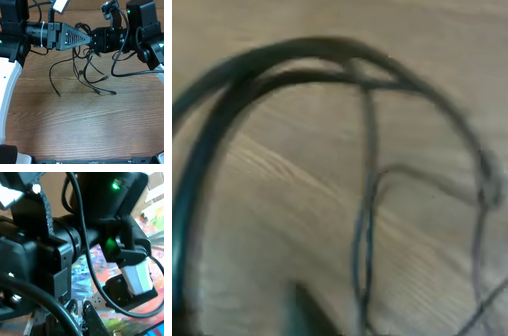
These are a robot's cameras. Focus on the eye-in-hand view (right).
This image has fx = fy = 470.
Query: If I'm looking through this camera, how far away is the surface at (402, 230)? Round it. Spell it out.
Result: Eighteen inches
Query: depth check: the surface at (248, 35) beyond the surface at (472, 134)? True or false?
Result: True
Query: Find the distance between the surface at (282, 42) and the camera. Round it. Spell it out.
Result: Twenty-three inches
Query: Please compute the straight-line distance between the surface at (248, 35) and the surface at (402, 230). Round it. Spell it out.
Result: Fourteen inches
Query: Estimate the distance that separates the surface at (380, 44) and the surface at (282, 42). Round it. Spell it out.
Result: Five inches
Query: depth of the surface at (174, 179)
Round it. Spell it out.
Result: Twenty-five inches
